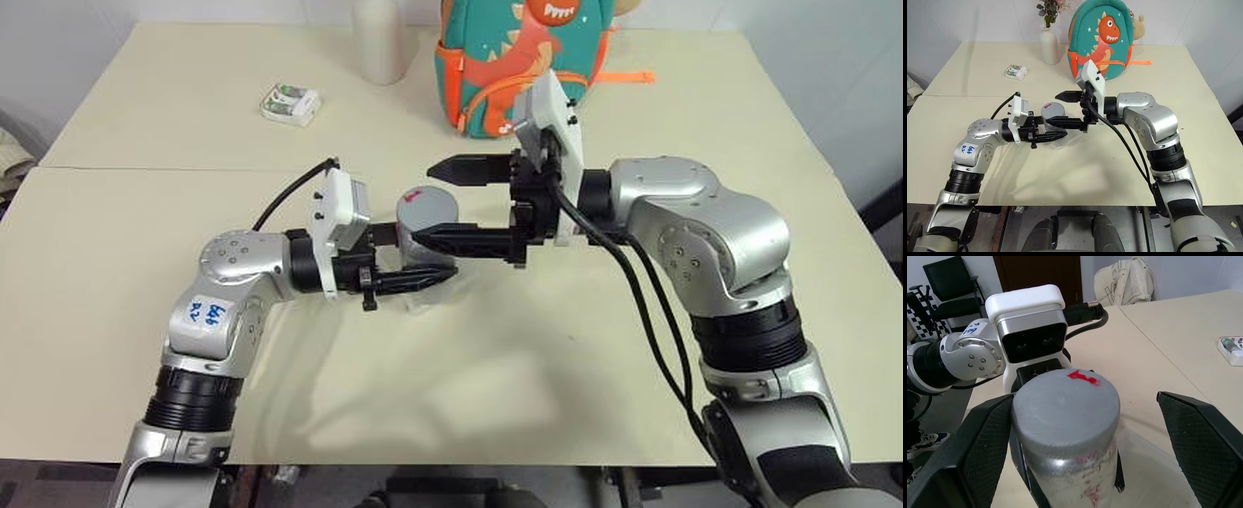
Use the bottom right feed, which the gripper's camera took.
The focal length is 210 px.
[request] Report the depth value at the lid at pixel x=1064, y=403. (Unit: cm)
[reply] About 8.7 centimetres.
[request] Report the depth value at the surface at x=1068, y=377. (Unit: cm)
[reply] About 10.1 centimetres.
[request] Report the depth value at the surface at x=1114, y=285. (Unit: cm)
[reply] About 129.2 centimetres.
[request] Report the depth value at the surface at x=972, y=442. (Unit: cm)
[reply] About 5.9 centimetres.
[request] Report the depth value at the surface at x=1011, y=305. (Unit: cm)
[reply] About 11.7 centimetres.
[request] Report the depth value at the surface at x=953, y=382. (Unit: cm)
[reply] About 25.7 centimetres.
